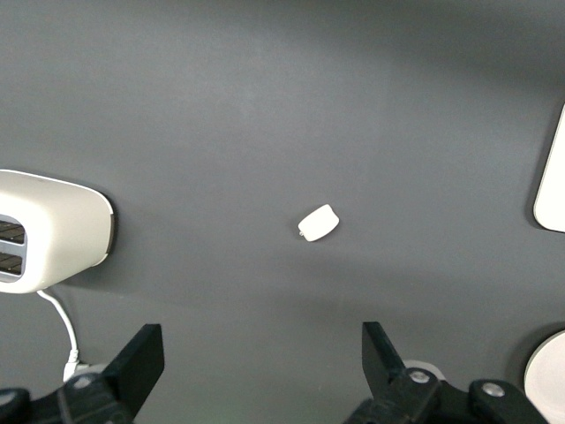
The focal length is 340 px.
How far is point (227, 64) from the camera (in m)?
0.535
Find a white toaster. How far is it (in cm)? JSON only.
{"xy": [53, 224], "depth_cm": 43.7}
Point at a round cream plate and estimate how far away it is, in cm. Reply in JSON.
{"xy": [548, 378], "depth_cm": 59.1}
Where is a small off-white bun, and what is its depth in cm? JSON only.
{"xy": [318, 221], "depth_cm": 55.5}
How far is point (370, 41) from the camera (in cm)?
52.0
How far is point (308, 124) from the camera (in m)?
0.544
